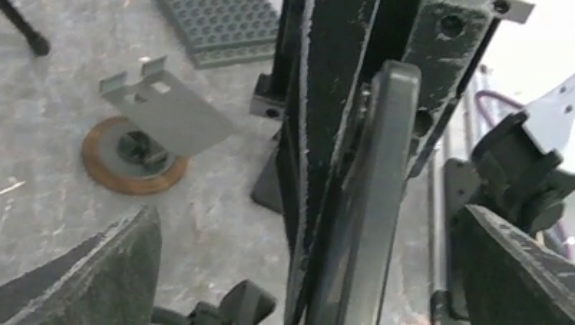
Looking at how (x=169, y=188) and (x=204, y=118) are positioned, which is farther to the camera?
(x=169, y=188)

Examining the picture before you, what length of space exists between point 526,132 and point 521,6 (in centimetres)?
34.5

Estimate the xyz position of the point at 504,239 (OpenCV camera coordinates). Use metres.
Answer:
(0.042, 0.015, 0.118)

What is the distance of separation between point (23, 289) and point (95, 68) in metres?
0.58

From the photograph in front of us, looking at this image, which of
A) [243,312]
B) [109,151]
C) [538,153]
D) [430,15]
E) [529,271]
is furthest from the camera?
[109,151]

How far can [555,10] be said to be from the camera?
2.517ft

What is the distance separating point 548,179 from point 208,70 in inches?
14.65

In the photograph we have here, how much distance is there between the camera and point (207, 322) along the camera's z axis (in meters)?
0.30

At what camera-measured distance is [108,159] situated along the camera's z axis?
0.56 m

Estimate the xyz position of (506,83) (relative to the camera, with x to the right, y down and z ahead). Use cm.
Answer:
(30.4, -10.9, 84.0)

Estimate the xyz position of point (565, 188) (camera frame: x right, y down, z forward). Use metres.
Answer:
(0.233, 0.022, 0.508)

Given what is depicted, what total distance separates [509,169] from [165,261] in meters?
0.30

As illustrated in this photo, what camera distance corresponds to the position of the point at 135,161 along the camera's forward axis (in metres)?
0.57

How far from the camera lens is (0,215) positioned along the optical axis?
1.662 ft

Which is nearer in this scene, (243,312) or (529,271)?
(529,271)

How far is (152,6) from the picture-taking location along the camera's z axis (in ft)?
2.40

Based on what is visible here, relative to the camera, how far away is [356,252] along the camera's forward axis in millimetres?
113

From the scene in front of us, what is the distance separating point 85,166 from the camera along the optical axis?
0.56 meters

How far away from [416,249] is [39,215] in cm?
33.9

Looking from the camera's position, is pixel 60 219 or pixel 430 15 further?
pixel 60 219

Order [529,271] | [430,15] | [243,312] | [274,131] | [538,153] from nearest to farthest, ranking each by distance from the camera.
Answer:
[529,271] < [430,15] < [243,312] < [538,153] < [274,131]

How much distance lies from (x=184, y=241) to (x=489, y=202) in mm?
280

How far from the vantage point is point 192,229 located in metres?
0.55
